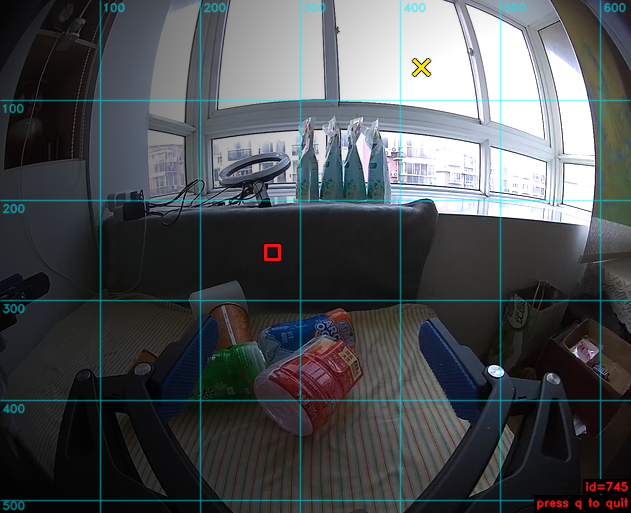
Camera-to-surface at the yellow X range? ~100 centimetres
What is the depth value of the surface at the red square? ~47 centimetres
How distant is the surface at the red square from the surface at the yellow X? ~136 centimetres
